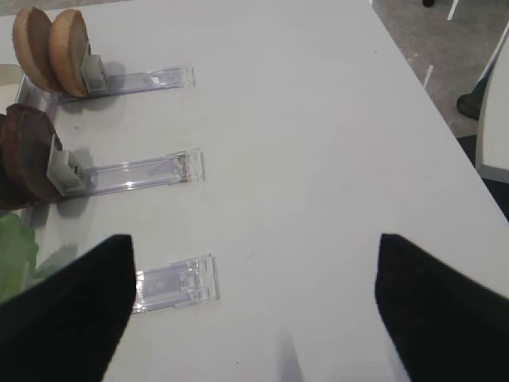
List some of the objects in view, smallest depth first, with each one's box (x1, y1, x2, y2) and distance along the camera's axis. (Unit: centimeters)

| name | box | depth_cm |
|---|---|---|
| brown round patty | [0, 104, 61, 203] | 32.8 |
| clear plastic rail | [133, 255, 220, 314] | 33.4 |
| tan bun slice | [13, 7, 63, 92] | 39.9 |
| clear plastic rail | [65, 149, 205, 199] | 40.9 |
| tan bun slice | [49, 10, 88, 97] | 41.0 |
| clear plastic rail | [59, 64, 196, 103] | 49.5 |

